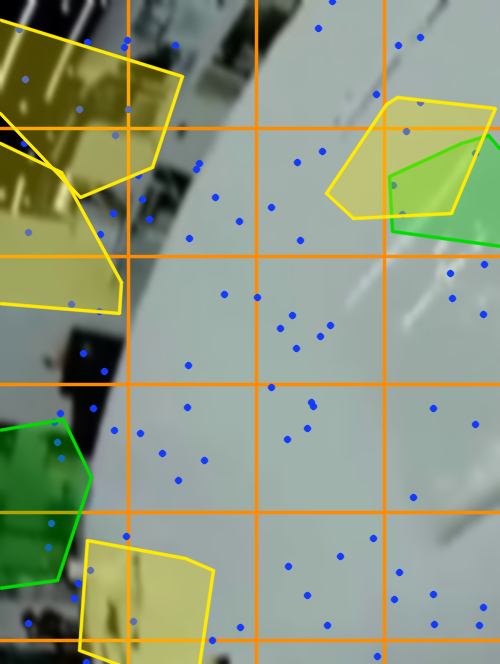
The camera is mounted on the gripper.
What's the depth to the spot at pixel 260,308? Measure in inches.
Around 21.8 inches
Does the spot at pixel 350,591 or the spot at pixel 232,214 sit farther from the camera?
The spot at pixel 232,214
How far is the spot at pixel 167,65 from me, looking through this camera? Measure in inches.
Around 180.8 inches
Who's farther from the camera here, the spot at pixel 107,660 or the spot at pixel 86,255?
The spot at pixel 86,255
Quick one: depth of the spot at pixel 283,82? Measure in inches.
Around 30.1 inches
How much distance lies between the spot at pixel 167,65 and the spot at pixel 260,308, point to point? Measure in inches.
Around 197.5 inches
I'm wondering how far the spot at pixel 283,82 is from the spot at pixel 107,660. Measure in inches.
Around 53.0 inches
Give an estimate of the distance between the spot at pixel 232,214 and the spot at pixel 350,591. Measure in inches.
Around 23.7 inches
